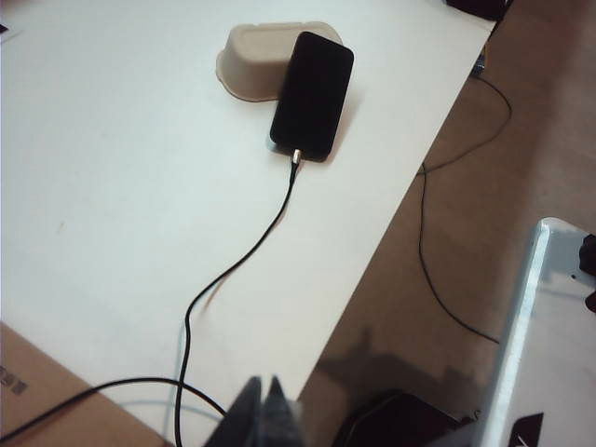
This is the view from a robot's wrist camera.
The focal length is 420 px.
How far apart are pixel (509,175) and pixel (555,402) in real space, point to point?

1.341 metres

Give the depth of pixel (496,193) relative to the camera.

1.553 metres

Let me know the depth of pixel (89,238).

0.432 metres

